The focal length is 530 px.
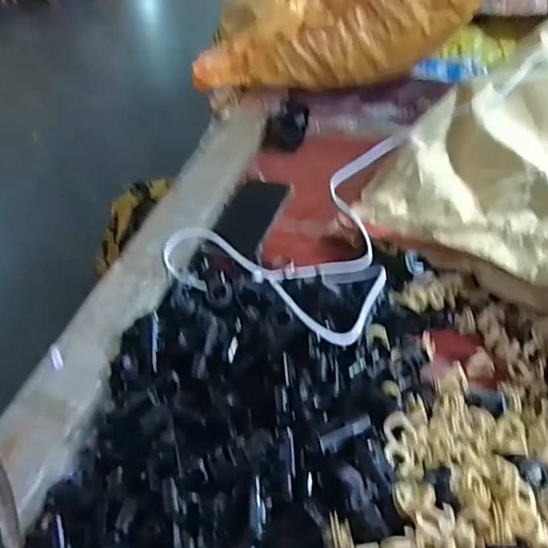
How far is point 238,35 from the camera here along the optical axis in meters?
0.865

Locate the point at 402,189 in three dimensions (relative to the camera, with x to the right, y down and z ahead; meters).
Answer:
(0.159, -0.105, 0.650)

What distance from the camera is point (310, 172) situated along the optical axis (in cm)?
81.1

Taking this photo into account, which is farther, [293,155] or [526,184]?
[293,155]

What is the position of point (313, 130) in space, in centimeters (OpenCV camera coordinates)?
(6.6, -24.2, 88.5)

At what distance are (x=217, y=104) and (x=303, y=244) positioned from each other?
424 millimetres

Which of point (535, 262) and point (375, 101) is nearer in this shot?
point (535, 262)

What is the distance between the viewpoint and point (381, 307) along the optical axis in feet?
1.765

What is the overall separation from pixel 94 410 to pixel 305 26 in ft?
2.211

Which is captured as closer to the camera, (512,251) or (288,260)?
(512,251)

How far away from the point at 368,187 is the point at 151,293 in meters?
0.332

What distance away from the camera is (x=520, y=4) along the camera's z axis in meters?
0.985

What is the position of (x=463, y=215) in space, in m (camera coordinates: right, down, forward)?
(0.210, -0.065, 0.582)

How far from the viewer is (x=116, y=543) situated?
38.4 centimetres

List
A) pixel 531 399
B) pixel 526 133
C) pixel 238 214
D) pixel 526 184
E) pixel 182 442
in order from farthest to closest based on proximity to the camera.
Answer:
1. pixel 238 214
2. pixel 526 133
3. pixel 526 184
4. pixel 531 399
5. pixel 182 442

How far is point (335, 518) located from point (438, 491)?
0.077 m

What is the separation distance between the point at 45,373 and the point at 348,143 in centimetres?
59.7

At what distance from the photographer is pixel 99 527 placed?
15.43 inches

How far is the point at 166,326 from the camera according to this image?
507 millimetres

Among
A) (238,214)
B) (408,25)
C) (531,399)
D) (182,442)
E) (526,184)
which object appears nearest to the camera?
(182,442)

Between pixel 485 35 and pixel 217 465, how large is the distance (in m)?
1.000

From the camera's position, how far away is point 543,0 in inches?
37.88

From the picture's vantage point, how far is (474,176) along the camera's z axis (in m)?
0.621
